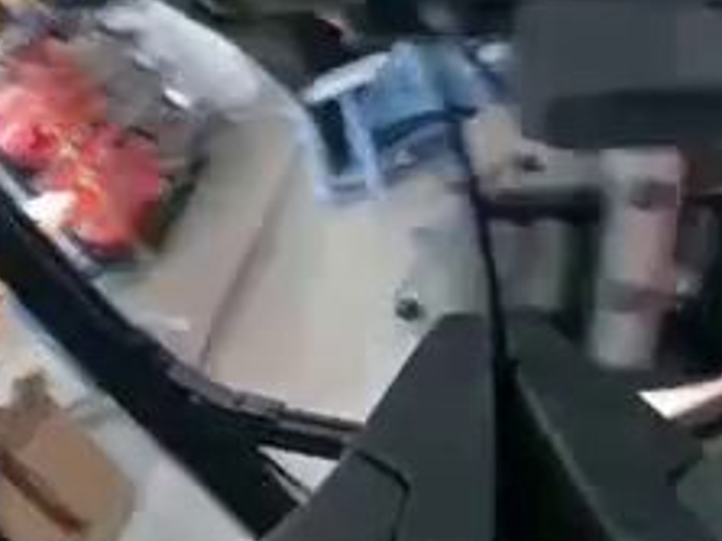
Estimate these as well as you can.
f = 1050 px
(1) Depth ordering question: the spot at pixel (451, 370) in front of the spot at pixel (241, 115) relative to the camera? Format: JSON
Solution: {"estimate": true}
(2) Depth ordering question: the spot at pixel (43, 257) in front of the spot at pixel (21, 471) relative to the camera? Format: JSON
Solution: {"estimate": true}
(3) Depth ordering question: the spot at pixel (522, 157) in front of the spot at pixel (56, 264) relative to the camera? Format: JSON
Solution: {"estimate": true}
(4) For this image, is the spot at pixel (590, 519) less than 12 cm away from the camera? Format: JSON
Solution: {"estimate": true}
